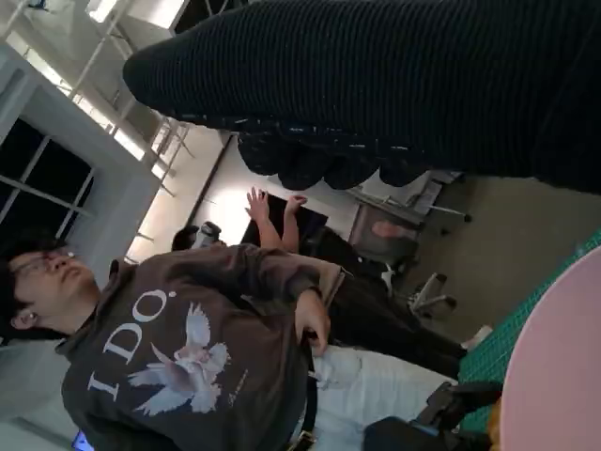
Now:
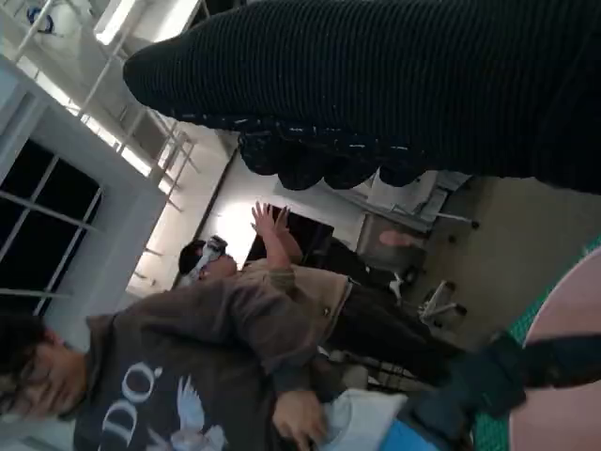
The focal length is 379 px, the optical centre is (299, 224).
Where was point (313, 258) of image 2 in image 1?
[306, 247]
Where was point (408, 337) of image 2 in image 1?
[398, 328]
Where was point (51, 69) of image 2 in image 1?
[42, 47]
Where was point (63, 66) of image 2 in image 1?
[55, 43]
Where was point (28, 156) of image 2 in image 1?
[18, 136]
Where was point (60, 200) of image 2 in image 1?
[51, 182]
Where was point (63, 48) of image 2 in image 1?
[55, 25]
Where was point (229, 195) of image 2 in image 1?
[223, 182]
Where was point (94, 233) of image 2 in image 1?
[85, 216]
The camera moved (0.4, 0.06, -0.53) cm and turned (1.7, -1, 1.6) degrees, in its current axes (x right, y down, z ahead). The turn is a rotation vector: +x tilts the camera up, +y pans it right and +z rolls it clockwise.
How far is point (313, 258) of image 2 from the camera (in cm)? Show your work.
Same point in image 1: (306, 247)
Lens distortion: small
Without the rotation = (306, 247) rotated by (-1.7, 1, -1.6) degrees = (313, 258)
Disparity in x = 313 − 313 = 0 px, too small to triangulate
Depth ≈ 265.5 cm
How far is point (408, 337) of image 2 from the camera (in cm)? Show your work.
Same point in image 1: (398, 328)
Lens distortion: small
Without the rotation = (398, 328) rotated by (-1.7, 1, -1.6) degrees = (409, 338)
Disparity in x = 409 − 408 = 1 px, too small to triangulate
Depth ≈ 167.8 cm
